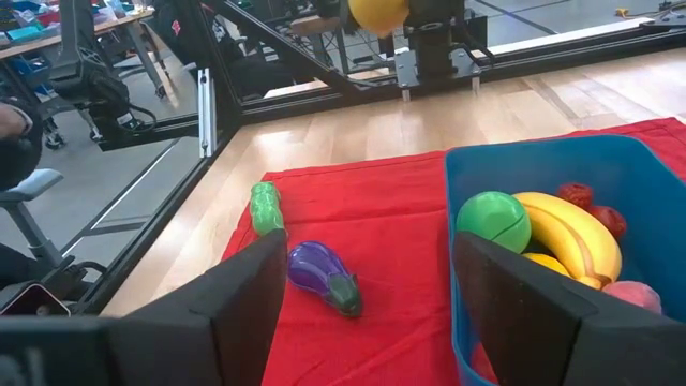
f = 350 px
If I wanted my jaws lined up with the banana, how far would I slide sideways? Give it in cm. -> Right 13.9 centimeters
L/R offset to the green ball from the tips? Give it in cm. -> Right 9.0 centimeters
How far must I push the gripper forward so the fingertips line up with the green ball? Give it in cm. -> 11.2 centimeters
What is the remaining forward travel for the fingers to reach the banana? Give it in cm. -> 10.2 centimeters
